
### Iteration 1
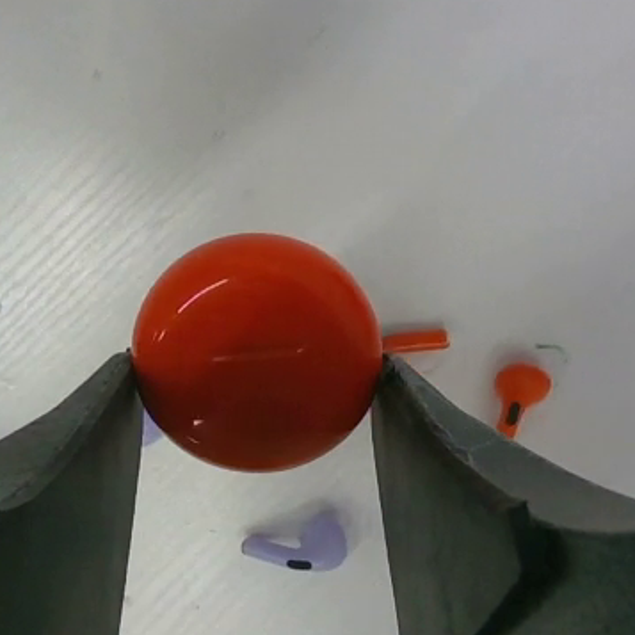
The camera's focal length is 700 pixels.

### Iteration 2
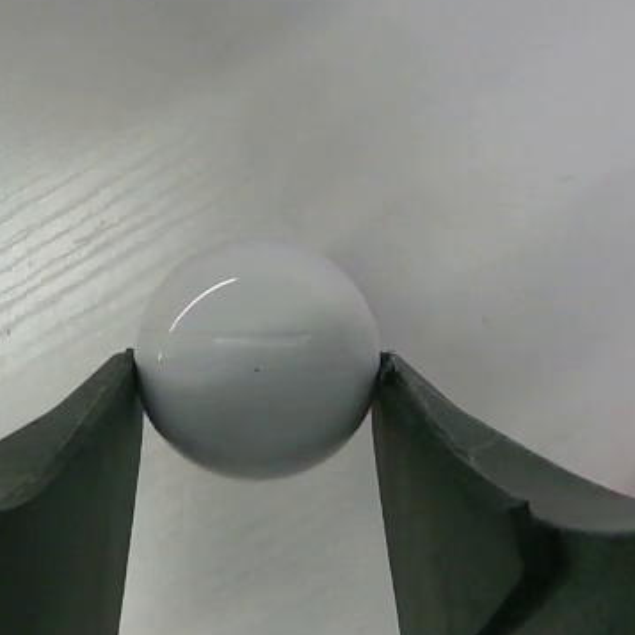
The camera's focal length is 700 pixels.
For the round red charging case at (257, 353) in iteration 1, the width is 47 mm.
